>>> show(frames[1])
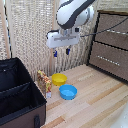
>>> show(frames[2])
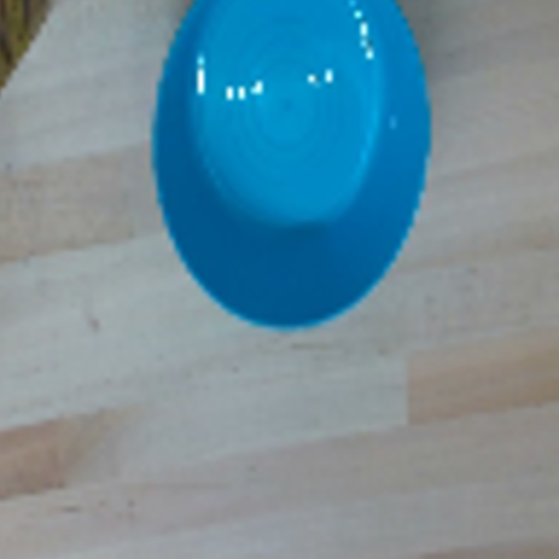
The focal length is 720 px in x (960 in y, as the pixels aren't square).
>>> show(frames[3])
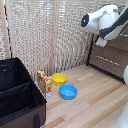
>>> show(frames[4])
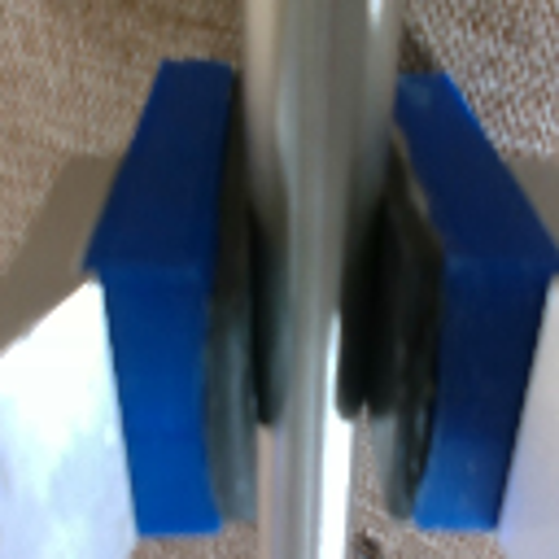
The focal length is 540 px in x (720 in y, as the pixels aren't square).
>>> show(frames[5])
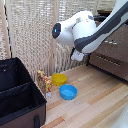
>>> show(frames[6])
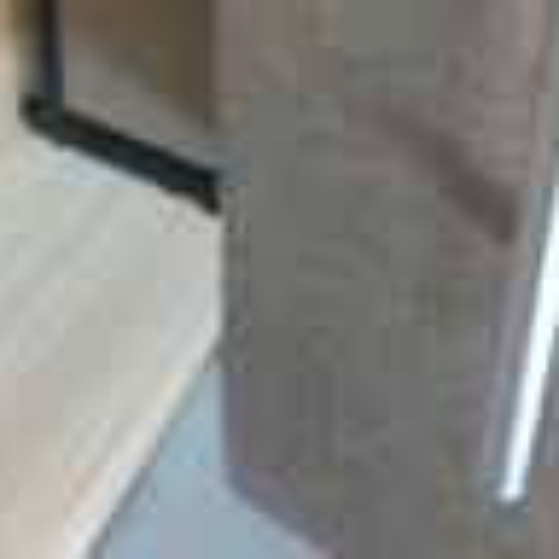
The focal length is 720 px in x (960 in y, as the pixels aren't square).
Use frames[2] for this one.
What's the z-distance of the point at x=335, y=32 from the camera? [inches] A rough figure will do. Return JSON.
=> {"result_in": 12}
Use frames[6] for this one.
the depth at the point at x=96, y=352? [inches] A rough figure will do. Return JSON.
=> {"result_in": 24}
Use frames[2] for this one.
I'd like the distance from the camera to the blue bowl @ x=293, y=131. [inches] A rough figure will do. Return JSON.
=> {"result_in": 13}
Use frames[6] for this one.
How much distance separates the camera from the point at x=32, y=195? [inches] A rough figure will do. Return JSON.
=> {"result_in": 19}
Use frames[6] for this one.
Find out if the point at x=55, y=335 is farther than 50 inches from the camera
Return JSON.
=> {"result": false}
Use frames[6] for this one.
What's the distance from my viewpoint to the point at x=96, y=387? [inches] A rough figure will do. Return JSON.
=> {"result_in": 24}
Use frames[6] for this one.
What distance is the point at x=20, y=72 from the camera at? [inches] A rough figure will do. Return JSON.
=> {"result_in": 18}
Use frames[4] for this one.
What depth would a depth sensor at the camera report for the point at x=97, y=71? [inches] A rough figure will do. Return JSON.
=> {"result_in": 5}
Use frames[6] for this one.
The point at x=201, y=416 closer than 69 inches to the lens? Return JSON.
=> {"result": true}
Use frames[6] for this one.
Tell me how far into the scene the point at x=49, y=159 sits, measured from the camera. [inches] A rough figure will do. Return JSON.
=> {"result_in": 19}
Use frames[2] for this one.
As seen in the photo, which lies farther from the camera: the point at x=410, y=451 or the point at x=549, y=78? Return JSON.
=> {"result": "point at x=410, y=451"}
